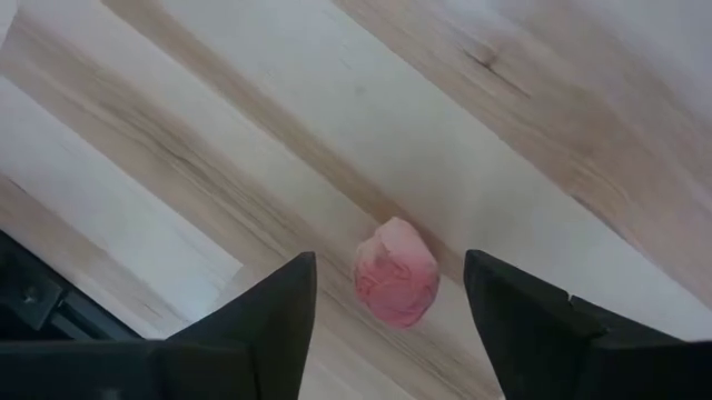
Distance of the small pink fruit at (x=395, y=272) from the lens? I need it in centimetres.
Estimated at 10.5 cm.
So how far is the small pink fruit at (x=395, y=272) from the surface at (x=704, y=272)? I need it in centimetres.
Approximately 9.2 cm.
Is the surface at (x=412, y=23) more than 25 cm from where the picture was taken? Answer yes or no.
no
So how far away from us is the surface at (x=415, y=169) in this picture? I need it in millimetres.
I'd estimate 110 mm.
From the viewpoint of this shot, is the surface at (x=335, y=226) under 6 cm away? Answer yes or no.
no
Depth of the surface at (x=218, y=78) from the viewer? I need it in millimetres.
Approximately 113 mm.
